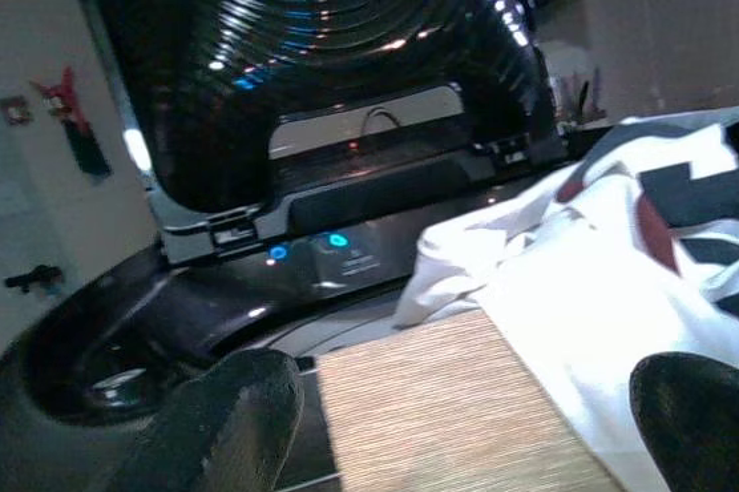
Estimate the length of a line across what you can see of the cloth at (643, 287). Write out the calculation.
True size ≈ 13.5 cm
Edges: (553, 400), (738, 171)
Size in the image = √((738 - 553)² + (400 - 171)²) = 294 px
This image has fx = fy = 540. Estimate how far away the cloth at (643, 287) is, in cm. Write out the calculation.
Depth = focal length × true size / size in the image = 540 × 13.5 / 294 = 24.8 cm
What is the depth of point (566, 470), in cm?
25.9
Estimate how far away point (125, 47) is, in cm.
54.1
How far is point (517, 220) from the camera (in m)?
0.295
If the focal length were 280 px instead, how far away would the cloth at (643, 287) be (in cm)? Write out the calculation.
Depth = focal length × true size / size in the image = 280 × 13.5 / 294 = 12.9 cm
